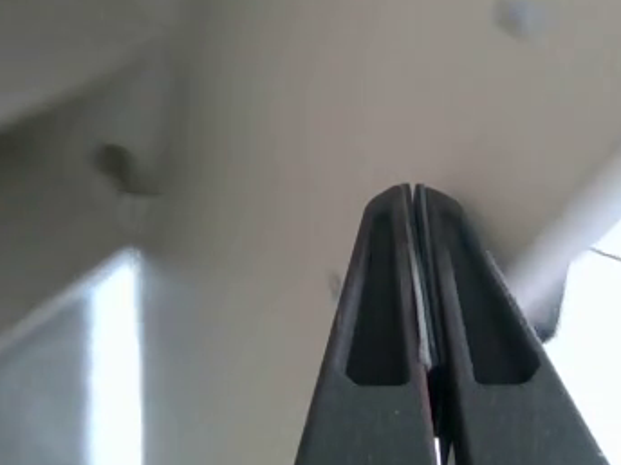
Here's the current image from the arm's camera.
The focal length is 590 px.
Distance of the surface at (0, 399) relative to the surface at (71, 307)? 122 mm or so.
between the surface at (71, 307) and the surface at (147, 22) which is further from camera The surface at (71, 307), it's more distant.
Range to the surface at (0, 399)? Roughly 643 mm from the viewpoint.
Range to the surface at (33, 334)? It's 685 mm away.
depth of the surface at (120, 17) 492 mm or so.
